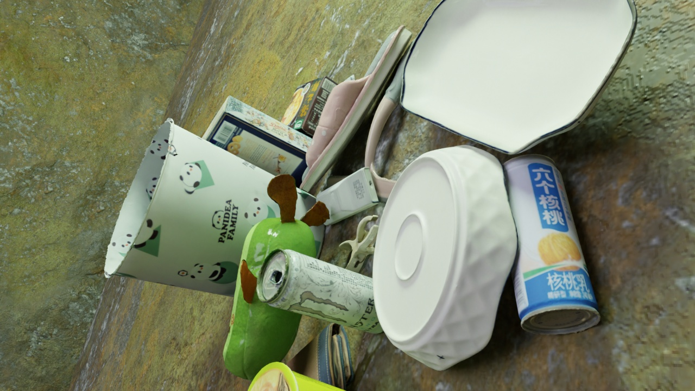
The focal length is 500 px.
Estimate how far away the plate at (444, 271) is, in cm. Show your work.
Edge pixels: (476, 148), (413, 358)
Actual size ≈ 20.1 cm
Apparent size = sqrt((476 - 413)^2 + (358 - 148)^2) = 219 px
Distance from the camera = focal length * actual size / apparent size = 500 * 20.1 / 219 = 45.9 cm
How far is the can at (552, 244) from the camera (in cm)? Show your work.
Edge pixels: (522, 155), (563, 333)
Actual size ≈ 14.2 cm
Apparent size = sqrt((563 - 522)^2 + (333 - 155)^2) = 183 px
Distance from the camera = focal length * actual size / apparent size = 500 * 14.2 / 183 = 38.8 cm
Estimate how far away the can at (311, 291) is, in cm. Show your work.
Edge pixels: (258, 274), (375, 305)
Actual size ≈ 12.6 cm
Apparent size = sqrt((375 - 258)^2 + (305 - 274)^2) = 121 px
Distance from the camera = focal length * actual size / apparent size = 500 * 12.6 / 121 = 52.1 cm
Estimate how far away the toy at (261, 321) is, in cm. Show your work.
Edge pixels: (291, 176), (237, 375)
Actual size ≈ 24.8 cm
Apparent size = sqrt((291 - 237)^2 + (375 - 176)^2) = 206 px
Distance from the camera = focal length * actual size / apparent size = 500 * 24.8 / 206 = 60.2 cm
